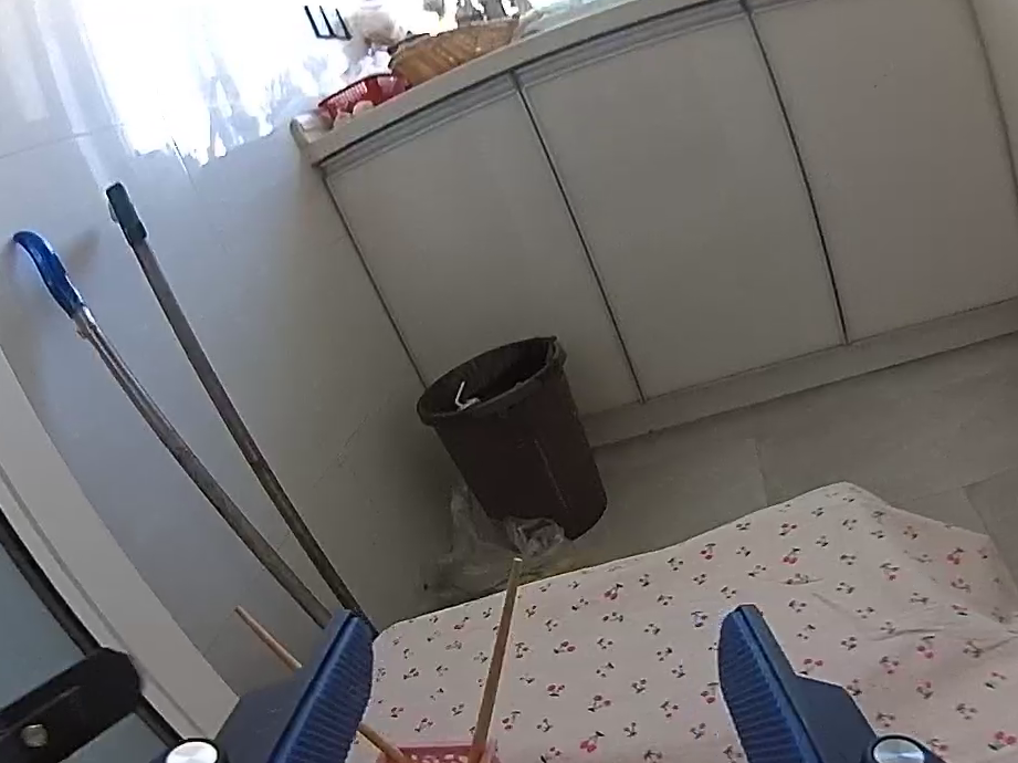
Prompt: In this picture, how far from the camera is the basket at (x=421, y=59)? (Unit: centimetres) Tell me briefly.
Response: Seen from the camera, the basket at (x=421, y=59) lies at a depth of 110.6 cm.

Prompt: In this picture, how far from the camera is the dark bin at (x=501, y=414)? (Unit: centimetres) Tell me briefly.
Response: Seen from the camera, the dark bin at (x=501, y=414) lies at a depth of 101.9 cm.

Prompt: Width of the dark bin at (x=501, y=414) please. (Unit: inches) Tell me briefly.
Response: From the image, the width of the dark bin at (x=501, y=414) is estimated at 8.3 in.

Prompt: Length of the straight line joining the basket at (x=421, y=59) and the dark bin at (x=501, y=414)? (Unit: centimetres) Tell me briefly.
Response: The straight-line distance between the basket at (x=421, y=59) and the dark bin at (x=501, y=414) is 70.3 cm.

